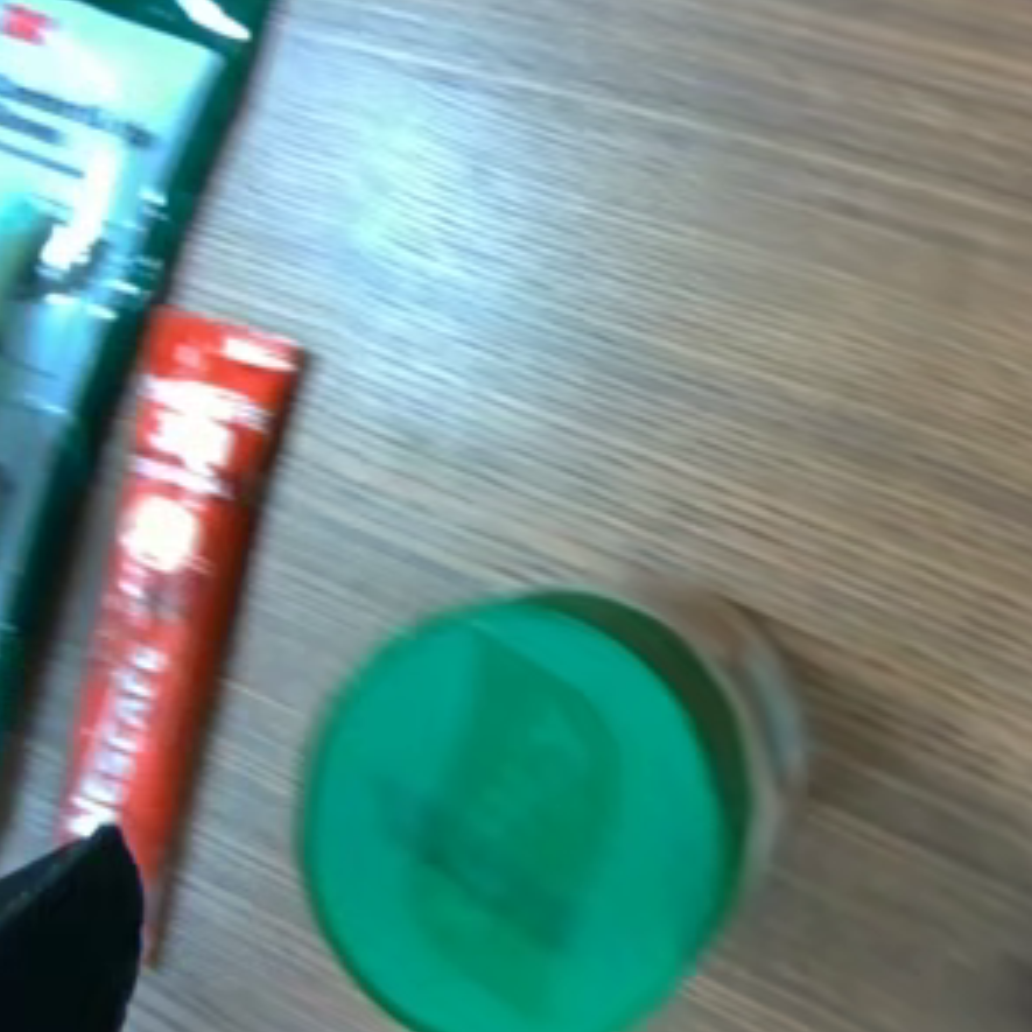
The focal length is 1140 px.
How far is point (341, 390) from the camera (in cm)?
26.2
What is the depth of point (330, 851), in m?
0.156
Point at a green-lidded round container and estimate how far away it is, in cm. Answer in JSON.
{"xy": [550, 785], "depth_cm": 15.1}
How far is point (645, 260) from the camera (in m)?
0.246
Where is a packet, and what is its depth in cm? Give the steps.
Position in the image: (218, 376)
Endpoints: (101, 617), (227, 648)
Size in pixels = √((227 - 101)² + (648 - 617)²) = 130 px
Real size ≈ 2.9 cm
Distance = focal length · real size / size in pixels = 1140 · 2.9 / 130 = 25.4 cm
